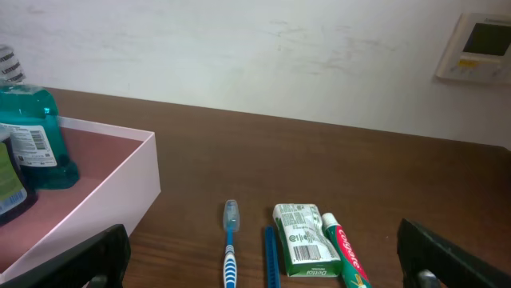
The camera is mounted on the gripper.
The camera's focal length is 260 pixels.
Which object has the larger distance to the gripper's fingertips, the toothpaste tube located at (354, 274) or the blue bottle located at (29, 111)?
[a] the toothpaste tube
[b] the blue bottle
b

Someone wants to drag the blue bottle located at (29, 111) to the blue comb located at (270, 243). Do they drag it right or left in the picture?
[a] right
[b] left
a

If the blue bottle located at (29, 111) were slid to the blue comb located at (270, 243), which way would it move in the image, down or up?
[a] down
[b] up
a

In the camera's frame, what displacement brings the toothbrush located at (231, 214) to where the blue bottle located at (29, 111) is? Give left/right, up/down and forward/back.
[a] 8.5 inches left; 4.6 inches up; 1.1 inches back
[b] 8.5 inches left; 4.6 inches down; 1.1 inches back
[c] 8.5 inches right; 4.6 inches down; 1.1 inches back
[d] 8.5 inches right; 4.6 inches up; 1.1 inches back
a

i'm wondering: would 3 inches forward take the fingertips past the blue comb located at (270, 243)?
[a] No
[b] Yes
a

